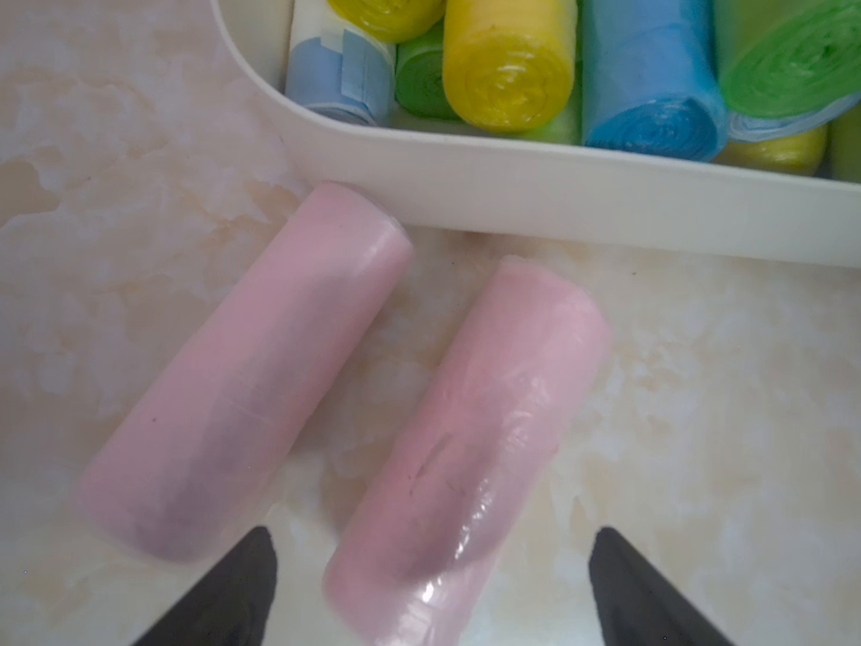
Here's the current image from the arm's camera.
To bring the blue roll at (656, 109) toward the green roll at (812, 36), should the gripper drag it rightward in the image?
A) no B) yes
B
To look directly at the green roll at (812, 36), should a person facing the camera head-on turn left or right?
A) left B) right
A
